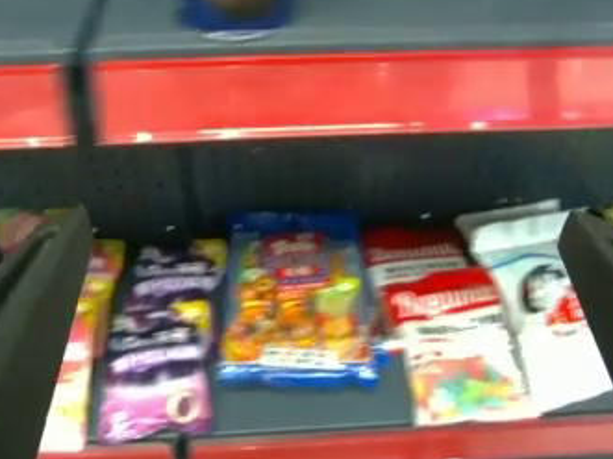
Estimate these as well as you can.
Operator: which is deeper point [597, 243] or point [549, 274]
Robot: Measured from the camera, the farther of point [597, 243] and point [549, 274] is point [549, 274].
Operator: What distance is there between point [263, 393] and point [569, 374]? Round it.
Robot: Point [263, 393] and point [569, 374] are 0.32 m apart.
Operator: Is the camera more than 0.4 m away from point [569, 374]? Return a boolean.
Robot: True
